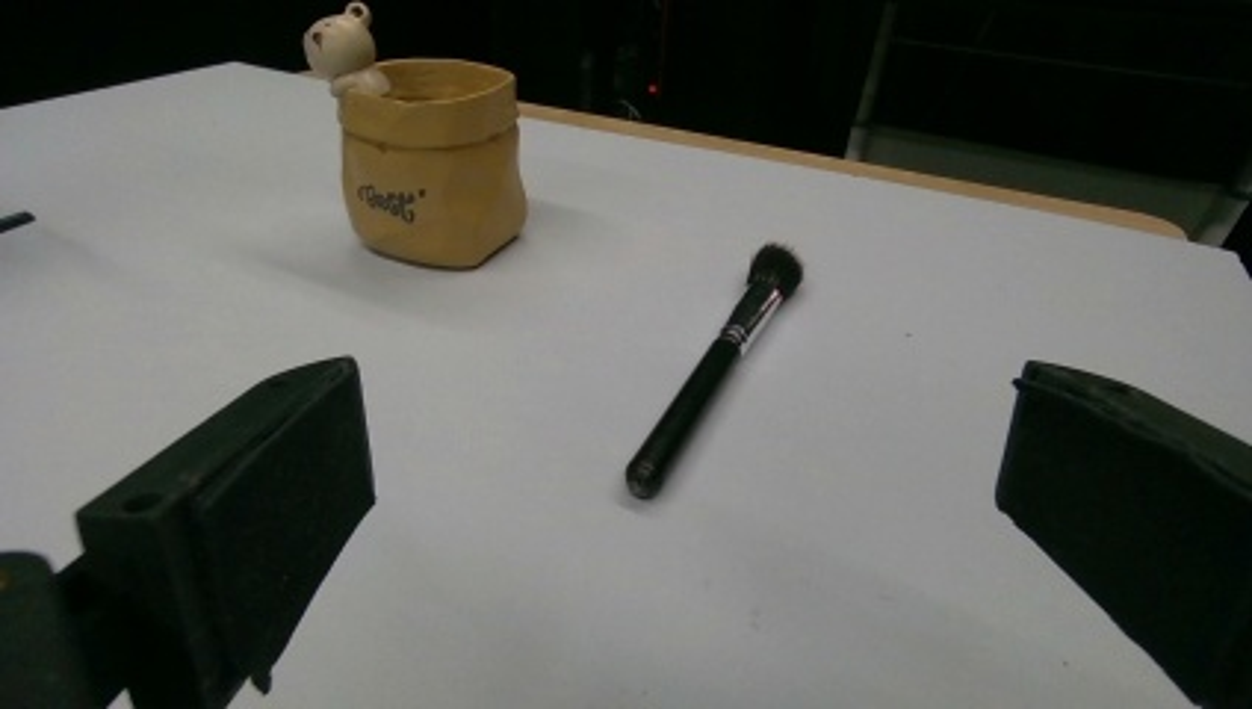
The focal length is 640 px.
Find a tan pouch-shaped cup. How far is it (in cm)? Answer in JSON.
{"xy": [432, 161], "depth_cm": 26.5}
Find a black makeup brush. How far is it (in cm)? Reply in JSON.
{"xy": [710, 379], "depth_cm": 21.7}
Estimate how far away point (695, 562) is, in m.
0.169
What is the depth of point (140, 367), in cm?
23.5
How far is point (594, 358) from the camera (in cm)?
24.3
